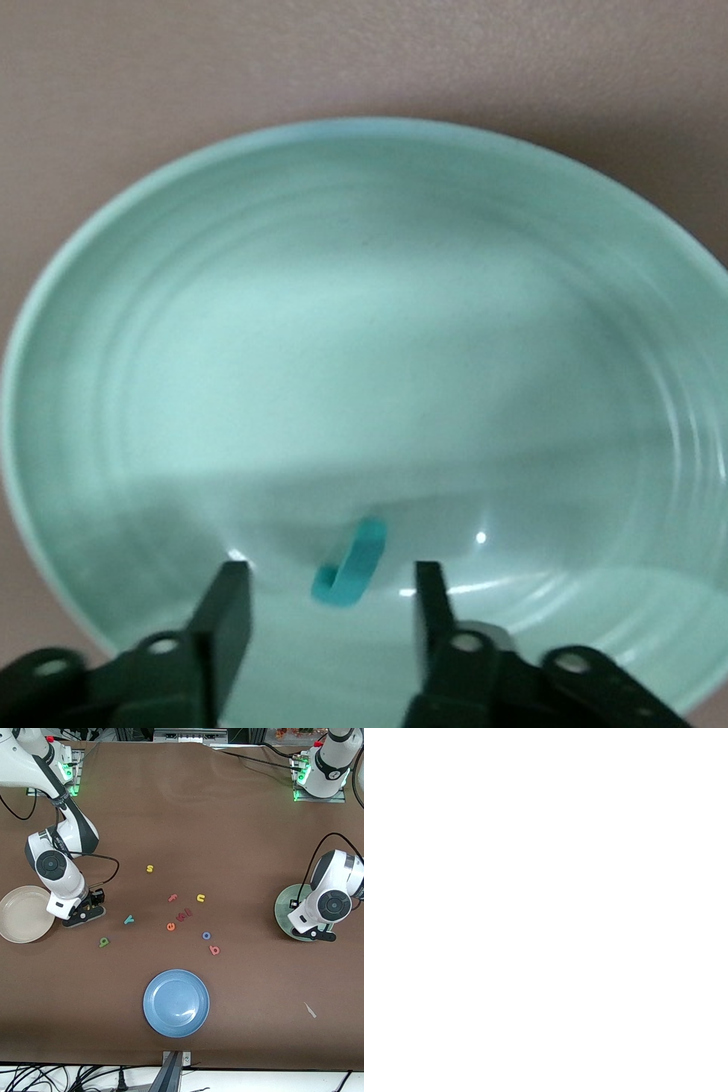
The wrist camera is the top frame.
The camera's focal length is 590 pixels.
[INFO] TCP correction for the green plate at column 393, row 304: 1 in to the right, then 3 in up
